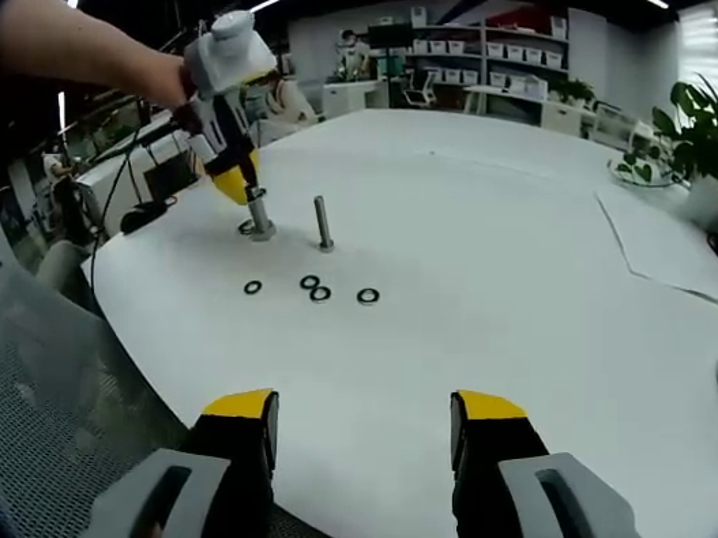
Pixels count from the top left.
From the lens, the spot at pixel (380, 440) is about 0.15m away.
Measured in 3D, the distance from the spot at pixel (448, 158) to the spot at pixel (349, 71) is 4.13m.
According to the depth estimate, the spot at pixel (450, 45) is 3.19m from the camera.
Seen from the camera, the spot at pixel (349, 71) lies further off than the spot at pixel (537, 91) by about 1.29m.
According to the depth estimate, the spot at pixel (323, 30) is 3.46m from the camera.
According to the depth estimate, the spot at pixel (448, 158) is 0.53m from the camera.
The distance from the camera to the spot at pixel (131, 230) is 0.43m.
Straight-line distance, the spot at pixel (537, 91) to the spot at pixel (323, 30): 3.39m.
